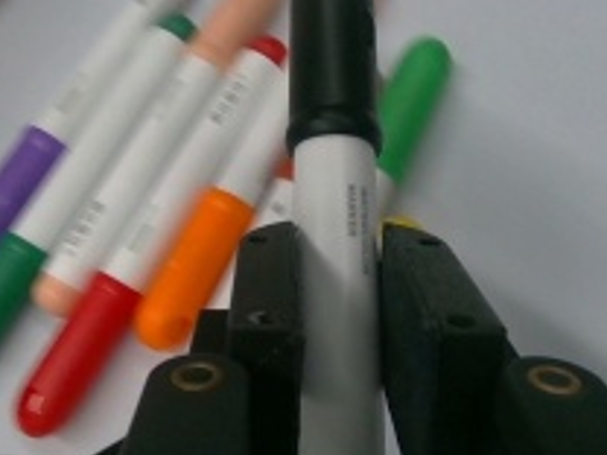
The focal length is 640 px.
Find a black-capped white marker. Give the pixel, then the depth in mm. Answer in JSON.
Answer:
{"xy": [334, 185], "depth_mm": 100}

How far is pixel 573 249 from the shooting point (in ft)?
0.58

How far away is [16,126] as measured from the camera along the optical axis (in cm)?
21.7

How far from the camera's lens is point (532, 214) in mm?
182

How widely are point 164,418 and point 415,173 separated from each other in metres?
0.14

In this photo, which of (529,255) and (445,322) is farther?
(529,255)

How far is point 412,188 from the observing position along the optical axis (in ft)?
0.62

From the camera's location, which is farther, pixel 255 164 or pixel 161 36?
pixel 161 36

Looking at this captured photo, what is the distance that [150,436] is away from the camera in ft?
0.20

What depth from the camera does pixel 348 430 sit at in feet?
0.28

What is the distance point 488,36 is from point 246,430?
6.95 inches

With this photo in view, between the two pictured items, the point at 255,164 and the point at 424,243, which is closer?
the point at 424,243

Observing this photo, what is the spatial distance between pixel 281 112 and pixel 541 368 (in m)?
0.13

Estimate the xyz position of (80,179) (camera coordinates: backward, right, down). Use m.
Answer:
(-0.192, -0.069, -0.015)

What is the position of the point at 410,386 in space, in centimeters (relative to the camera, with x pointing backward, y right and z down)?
(-8.1, 1.3, 2.0)

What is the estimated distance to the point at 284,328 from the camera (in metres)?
0.07

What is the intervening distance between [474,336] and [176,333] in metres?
0.12

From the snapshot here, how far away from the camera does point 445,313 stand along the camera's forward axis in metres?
0.08
